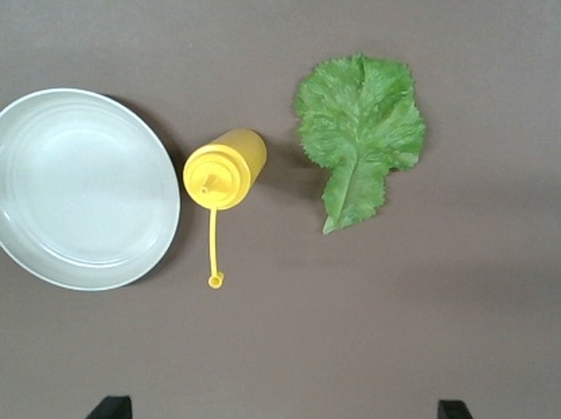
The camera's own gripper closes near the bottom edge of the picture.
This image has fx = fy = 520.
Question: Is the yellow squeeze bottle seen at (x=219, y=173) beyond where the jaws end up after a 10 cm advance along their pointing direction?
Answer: Yes

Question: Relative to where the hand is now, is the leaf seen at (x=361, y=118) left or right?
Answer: To reach the leaf seen at (x=361, y=118), the hand has to go right.

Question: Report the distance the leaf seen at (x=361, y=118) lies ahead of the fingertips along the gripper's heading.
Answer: Only counting the approach direction, the leaf seen at (x=361, y=118) is forward of the fingertip plane by 33.0 cm.

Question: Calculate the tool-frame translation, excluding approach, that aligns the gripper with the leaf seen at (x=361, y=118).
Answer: The in-plane displacement from the gripper axis to the leaf seen at (x=361, y=118) amounts to 4.8 cm right and 11.8 cm up.

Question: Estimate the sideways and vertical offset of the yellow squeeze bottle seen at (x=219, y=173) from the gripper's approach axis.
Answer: Aligning the claw with the yellow squeeze bottle seen at (x=219, y=173) in gripper coordinates takes 5.8 cm left and 7.0 cm up.

